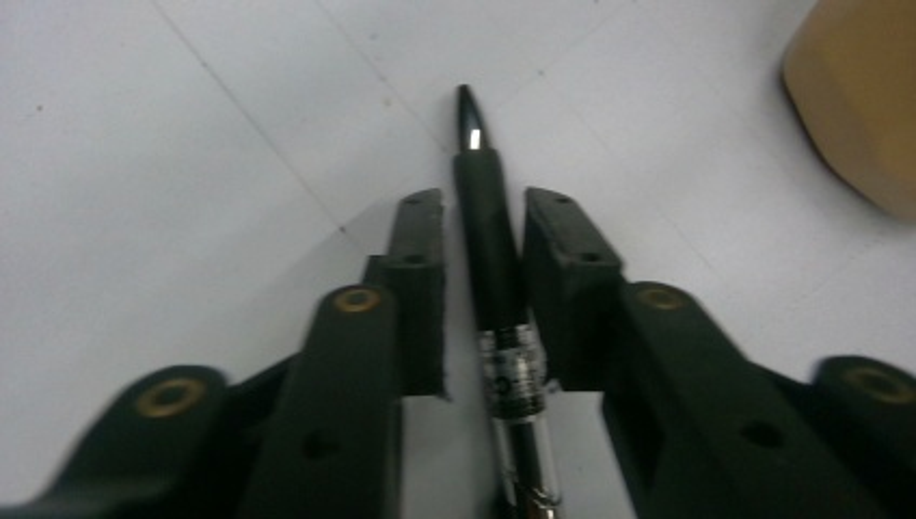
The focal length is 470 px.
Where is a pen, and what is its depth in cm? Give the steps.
Pixel: (510, 351)
Endpoints: (473, 306), (524, 299)
Apparent size = √((524 - 473)² + (306 - 299)²) = 51 px
Actual size ≈ 1.1 cm
Distance = focal length · actual size / apparent size = 470 · 1.1 / 51 = 10.1 cm
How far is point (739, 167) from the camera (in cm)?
11.1
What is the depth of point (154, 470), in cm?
4.9
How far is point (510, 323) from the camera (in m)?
0.098
